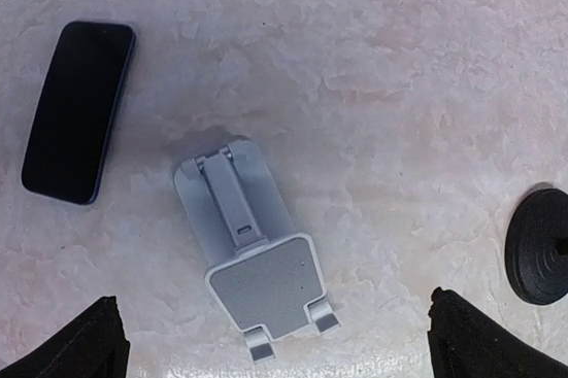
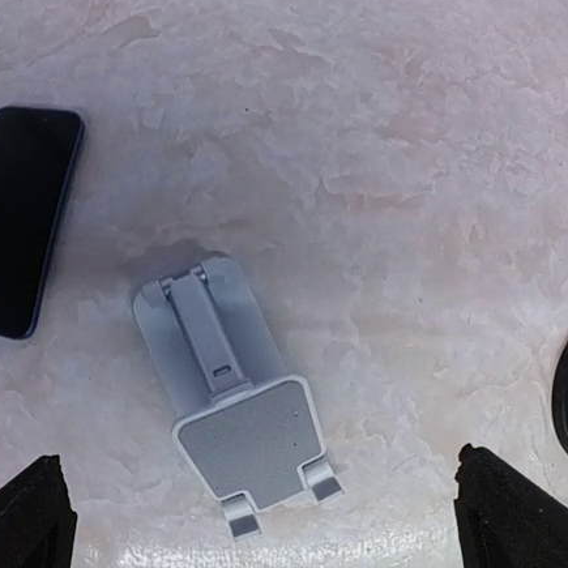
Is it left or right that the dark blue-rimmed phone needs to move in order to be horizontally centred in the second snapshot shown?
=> Right.
